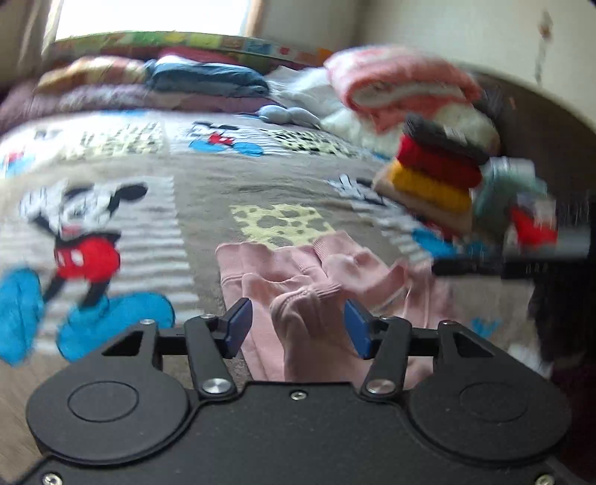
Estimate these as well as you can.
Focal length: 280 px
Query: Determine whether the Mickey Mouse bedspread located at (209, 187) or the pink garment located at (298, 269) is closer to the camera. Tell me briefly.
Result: Closer: the pink garment
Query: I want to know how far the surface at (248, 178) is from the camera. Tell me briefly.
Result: The camera is 49.2 cm from the surface at (248, 178).
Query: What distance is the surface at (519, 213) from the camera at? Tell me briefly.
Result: Looks like 51.4 cm.
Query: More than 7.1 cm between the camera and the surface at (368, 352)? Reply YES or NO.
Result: YES
